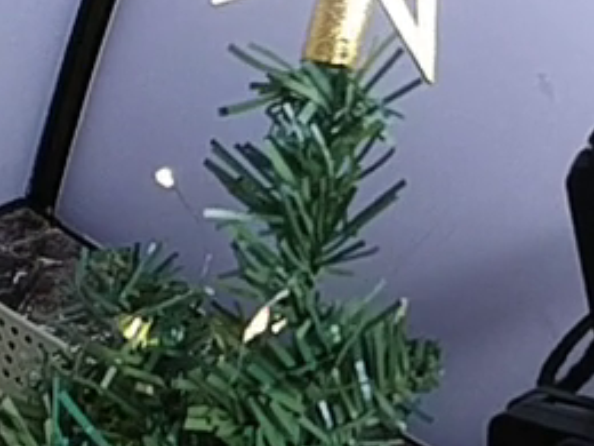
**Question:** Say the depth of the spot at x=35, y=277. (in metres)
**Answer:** It's roughly 0.835 metres from the lens.

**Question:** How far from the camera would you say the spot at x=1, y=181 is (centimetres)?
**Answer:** About 93.6 centimetres from the camera.

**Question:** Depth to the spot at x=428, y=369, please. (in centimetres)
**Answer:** Somewhere near 19.1 centimetres.

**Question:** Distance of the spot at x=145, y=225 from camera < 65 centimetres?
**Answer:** no

